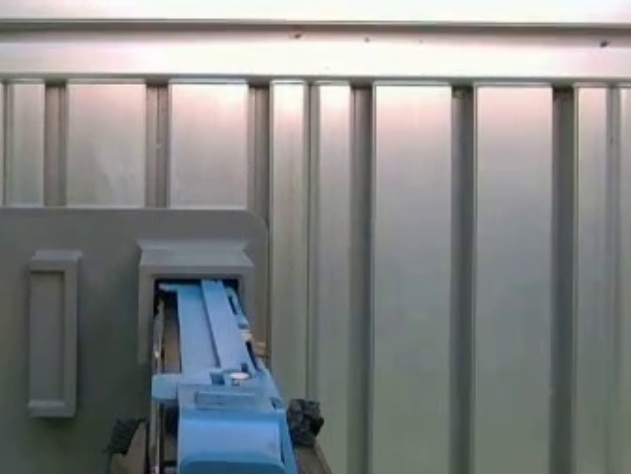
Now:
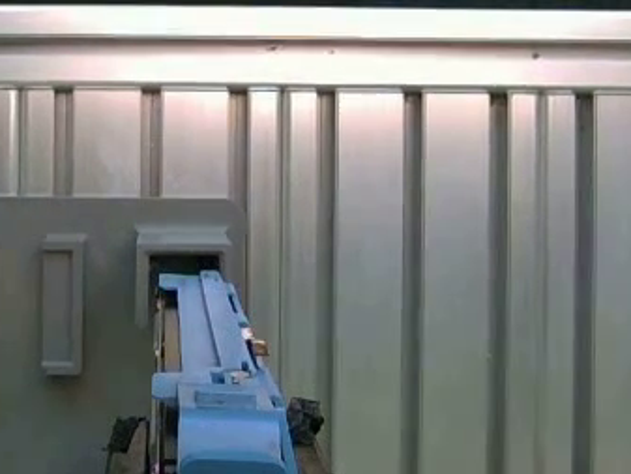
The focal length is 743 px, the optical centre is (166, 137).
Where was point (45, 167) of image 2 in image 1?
[35, 173]
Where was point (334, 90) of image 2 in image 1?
[370, 84]
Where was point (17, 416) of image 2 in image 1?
[1, 464]
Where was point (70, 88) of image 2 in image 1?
[63, 82]
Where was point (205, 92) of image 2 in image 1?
[219, 86]
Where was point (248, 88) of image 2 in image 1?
[270, 82]
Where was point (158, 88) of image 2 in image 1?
[165, 82]
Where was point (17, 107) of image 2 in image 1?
[2, 104]
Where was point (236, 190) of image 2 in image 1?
[256, 200]
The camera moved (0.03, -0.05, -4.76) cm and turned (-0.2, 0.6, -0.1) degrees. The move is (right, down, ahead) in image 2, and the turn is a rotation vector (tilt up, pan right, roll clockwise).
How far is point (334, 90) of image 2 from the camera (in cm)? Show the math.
Match in image 1: (370, 84)
Lens distortion: small
Without the rotation = (370, 84) rotated by (0.2, -0.6, 0.1) degrees = (362, 82)
Parallax in x = 362 - 334 = 28 px
Pixels from centre = 362 - 166 = 196 px
Depth = (focal length * move right - pixels from centre * move ahead) / parallax = (743 * 0.03 - 196 * (-4.76)) / 28 = (22.29 - (-932.96)) / 28 = 955.25 / 28 = 34.1 cm
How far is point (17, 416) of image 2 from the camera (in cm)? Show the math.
Match in image 1: (1, 464)
Lens distortion: small
Without the rotation = (1, 464) rotated by (0.2, -0.6, 0.1) degrees = (-7, 461)
Parallax in y = 461 - 416 = 45 px
Pixels from centre = 461 - 137 = 324 px
Depth = (focal length * move down - pixels from centre * move ahead) / parallax = (743 * (-0.05) - 324 * (-4.76)) / 45 = (-37.15 - (-1542.24)) / 45 = 1505.09 / 45 = 33.4 cm
